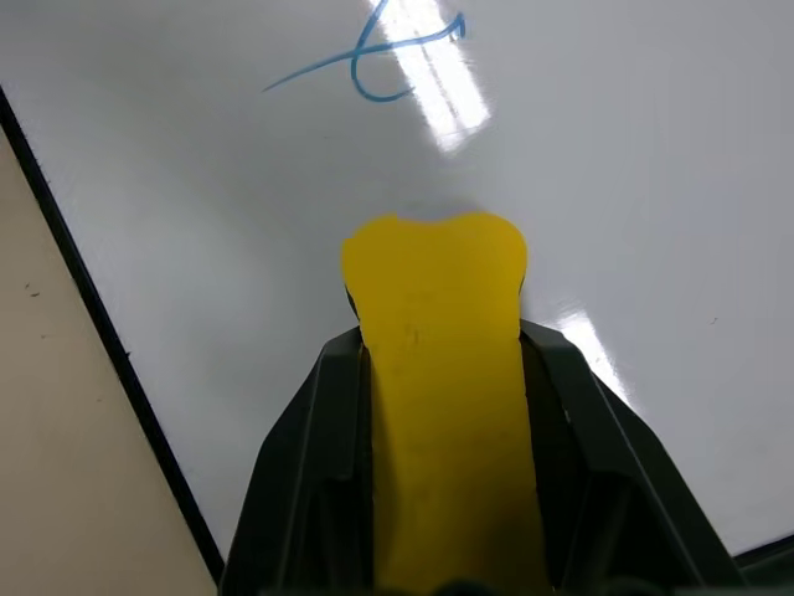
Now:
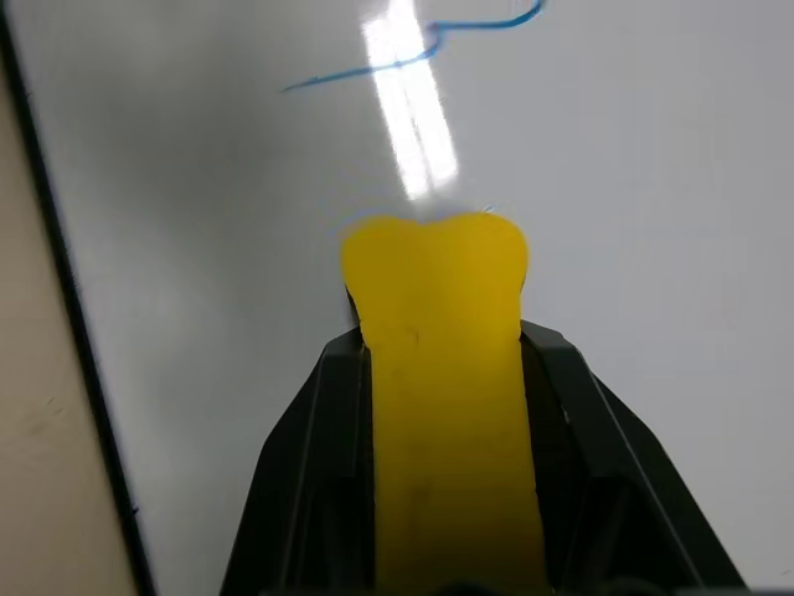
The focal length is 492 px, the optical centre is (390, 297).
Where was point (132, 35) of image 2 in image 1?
out of view
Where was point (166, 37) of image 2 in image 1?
out of view
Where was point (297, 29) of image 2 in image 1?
out of view
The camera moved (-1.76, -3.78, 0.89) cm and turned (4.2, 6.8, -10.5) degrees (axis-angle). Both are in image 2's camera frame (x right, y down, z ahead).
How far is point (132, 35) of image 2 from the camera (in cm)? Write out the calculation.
Same point in image 1: out of view, so can't triangulate
Depth: about 11.5 cm
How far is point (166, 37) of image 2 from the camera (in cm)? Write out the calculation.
Same point in image 1: out of view, so can't triangulate
Depth: about 11.6 cm
